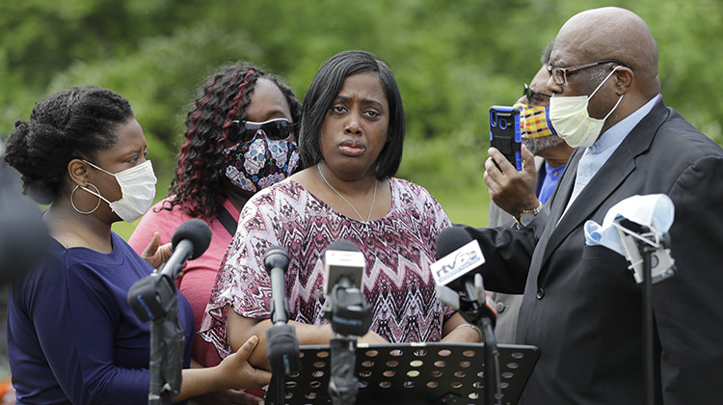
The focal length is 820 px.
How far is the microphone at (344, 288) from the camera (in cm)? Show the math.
Edge pixels: (343, 239), (349, 337)
Real size parallel to the image plane ~ 29.0 cm
Size in pixels = sqrt((349 - 343)**2 + (337 - 239)**2) = 98 px
Depth = focal length * real size / size in pixels = 820 * 29.0 / 98 = 242.7 cm
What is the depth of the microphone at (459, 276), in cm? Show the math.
Edge pixels: (454, 225), (473, 324)
Real size parallel to the image plane ~ 33.2 cm
Size in pixels = sqrt((473 - 454)**2 + (324 - 225)**2) = 101 px
Depth = focal length * real size / size in pixels = 820 * 33.2 / 101 = 269.5 cm
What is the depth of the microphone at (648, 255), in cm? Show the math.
Edge pixels: (626, 218), (650, 283)
Real size parallel to the image plane ~ 23.0 cm
Size in pixels = sqrt((650 - 626)**2 + (283 - 218)**2) = 69 px
Depth = focal length * real size / size in pixels = 820 * 23.0 / 69 = 273.3 cm
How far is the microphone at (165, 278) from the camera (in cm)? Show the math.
Edge pixels: (191, 219), (144, 322)
Real size parallel to the image plane ~ 35.2 cm
Size in pixels = sqrt((191 - 144)**2 + (322 - 219)**2) = 113 px
Depth = focal length * real size / size in pixels = 820 * 35.2 / 113 = 255.4 cm
